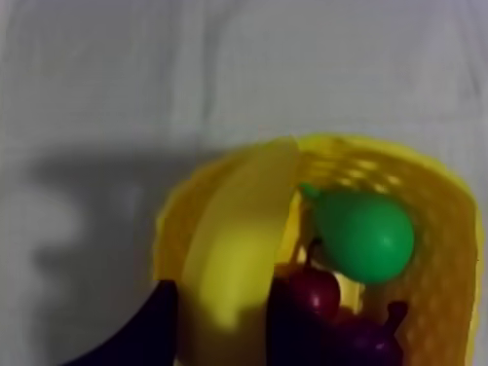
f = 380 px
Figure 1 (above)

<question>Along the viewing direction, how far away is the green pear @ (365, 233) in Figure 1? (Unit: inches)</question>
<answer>That's 9.3 inches.</answer>
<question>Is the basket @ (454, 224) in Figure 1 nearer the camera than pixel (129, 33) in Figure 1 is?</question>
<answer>yes</answer>
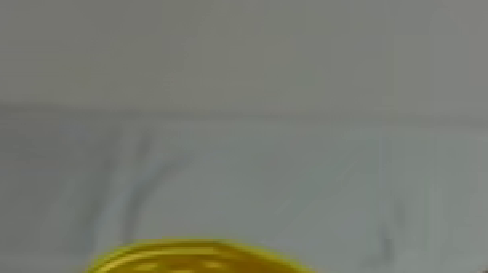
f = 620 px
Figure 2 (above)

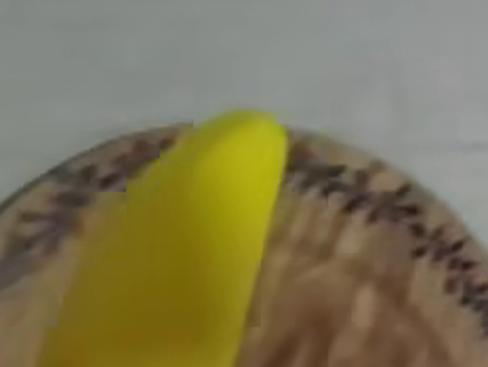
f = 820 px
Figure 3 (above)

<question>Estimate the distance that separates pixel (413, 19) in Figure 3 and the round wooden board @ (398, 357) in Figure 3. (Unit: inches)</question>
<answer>About 7.6 inches, straight-line.</answer>
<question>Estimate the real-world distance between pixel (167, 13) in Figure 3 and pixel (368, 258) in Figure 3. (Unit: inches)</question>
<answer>Somewhere around 6.2 inches.</answer>
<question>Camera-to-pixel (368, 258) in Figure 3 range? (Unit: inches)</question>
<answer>Depth: 15.4 inches.</answer>
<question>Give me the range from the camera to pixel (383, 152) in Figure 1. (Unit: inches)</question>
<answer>Close to 8.2 inches.</answer>
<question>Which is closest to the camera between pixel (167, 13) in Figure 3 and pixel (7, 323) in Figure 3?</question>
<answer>pixel (7, 323) in Figure 3</answer>
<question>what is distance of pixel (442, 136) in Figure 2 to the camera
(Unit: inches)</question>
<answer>Estimated at 28.1 inches.</answer>
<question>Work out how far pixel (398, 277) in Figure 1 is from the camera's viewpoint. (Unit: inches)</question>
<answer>About 10.3 inches from the camera.</answer>
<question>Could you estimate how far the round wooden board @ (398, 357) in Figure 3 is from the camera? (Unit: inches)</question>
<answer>Around 15.0 inches.</answer>
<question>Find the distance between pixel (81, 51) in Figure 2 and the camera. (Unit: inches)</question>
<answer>It's 26.5 inches away.</answer>
